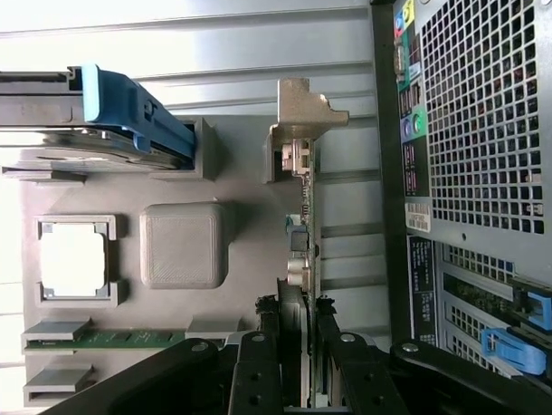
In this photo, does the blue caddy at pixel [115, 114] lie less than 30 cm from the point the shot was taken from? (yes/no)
yes
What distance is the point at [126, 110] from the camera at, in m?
0.110 m
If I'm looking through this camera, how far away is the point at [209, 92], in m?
0.262 m
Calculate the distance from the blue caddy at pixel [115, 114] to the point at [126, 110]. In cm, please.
0.6 cm
